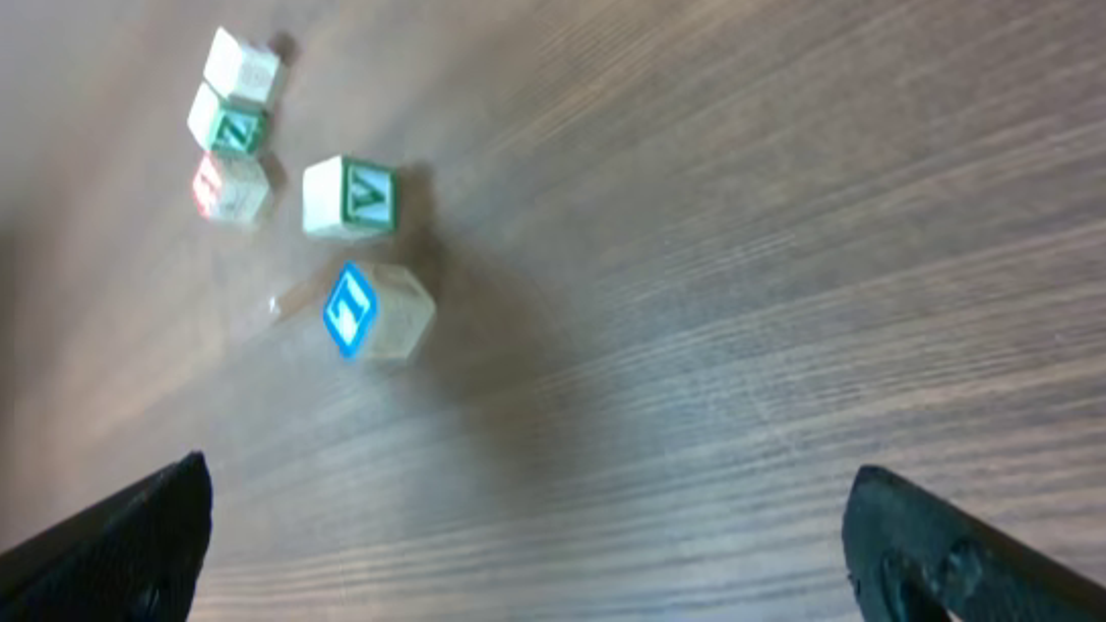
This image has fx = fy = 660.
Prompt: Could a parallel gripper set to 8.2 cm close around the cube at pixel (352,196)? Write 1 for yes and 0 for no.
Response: 1

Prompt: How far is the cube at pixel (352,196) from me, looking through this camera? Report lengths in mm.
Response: 285 mm

